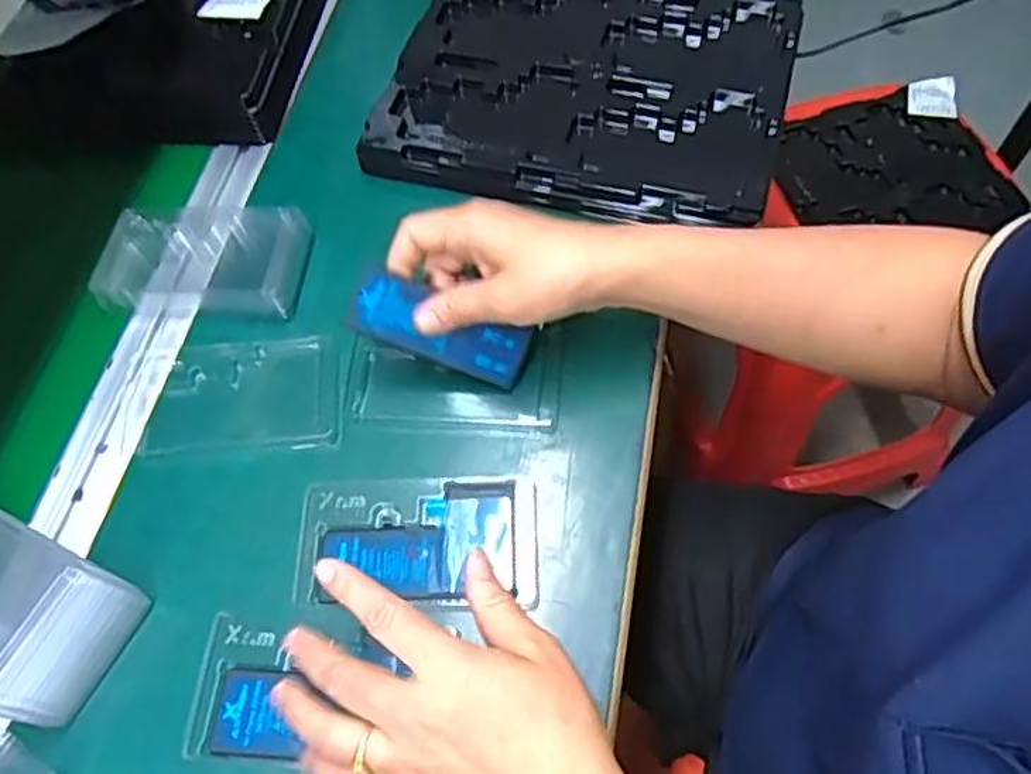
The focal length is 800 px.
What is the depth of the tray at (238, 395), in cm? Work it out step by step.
Edges: (152, 413), (338, 401)
True size ≈ 11.4 cm
Apparent size = √((338 - 152)² + (413 - 401)²) = 186 px
Distance from the camera = focal length × true size / apparent size = 800 × 11.4 / 186 = 49.0 cm
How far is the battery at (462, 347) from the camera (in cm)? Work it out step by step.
Edges: (356, 294), (526, 362)
True size ≈ 10.5 cm
Apparent size = √((526 - 356)² + (362 - 294)²) = 183 px
Distance from the camera = focal length × true size / apparent size = 800 × 10.5 / 183 = 45.9 cm
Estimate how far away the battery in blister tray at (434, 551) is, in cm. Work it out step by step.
Edges: (300, 538), (538, 548)
True size ≈ 12.8 cm
Apparent size = √((538 - 300)² + (548 - 538)²) = 238 px
Distance from the camera = focal length × true size / apparent size = 800 × 12.8 / 238 = 43.0 cm
